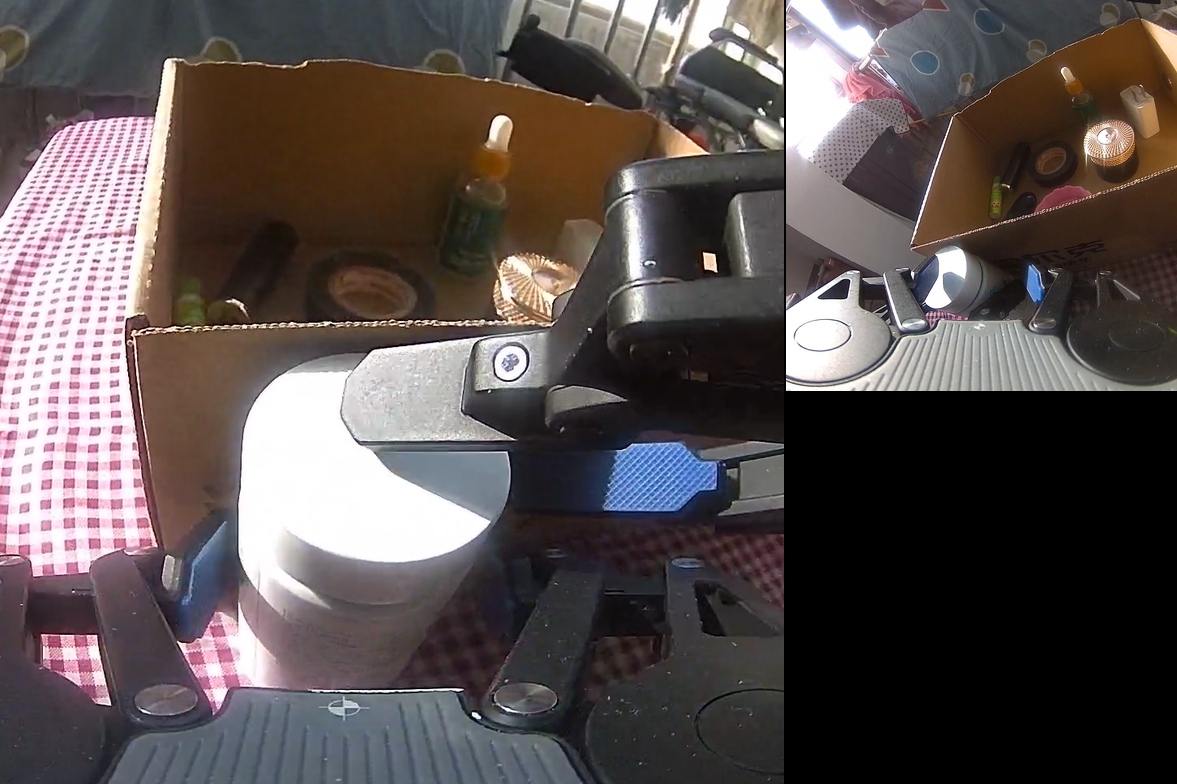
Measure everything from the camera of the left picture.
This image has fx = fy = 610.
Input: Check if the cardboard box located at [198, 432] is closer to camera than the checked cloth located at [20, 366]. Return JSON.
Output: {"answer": true}
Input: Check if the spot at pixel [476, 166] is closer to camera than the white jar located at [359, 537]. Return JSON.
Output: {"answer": false}
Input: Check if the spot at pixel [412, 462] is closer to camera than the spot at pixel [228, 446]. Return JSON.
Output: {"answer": true}
